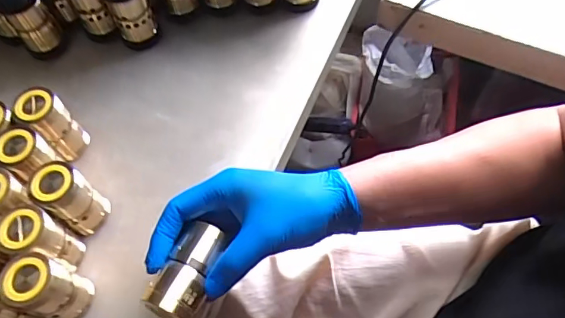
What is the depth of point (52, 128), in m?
0.422
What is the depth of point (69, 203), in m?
0.385
